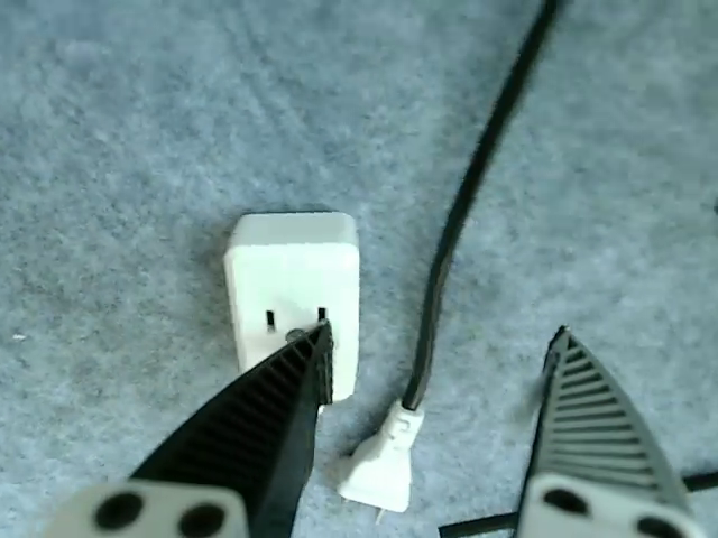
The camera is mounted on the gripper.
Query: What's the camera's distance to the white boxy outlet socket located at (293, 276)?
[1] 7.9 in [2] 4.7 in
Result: 2
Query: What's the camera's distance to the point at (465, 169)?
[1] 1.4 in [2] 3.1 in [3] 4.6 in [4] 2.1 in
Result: 3
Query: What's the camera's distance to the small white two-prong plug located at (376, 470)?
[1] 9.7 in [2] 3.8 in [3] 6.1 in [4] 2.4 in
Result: 3
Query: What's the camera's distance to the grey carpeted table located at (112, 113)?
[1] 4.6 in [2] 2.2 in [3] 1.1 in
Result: 1
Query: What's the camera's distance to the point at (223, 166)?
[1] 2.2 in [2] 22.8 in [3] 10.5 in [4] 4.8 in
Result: 4
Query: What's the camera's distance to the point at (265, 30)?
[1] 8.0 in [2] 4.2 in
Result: 2
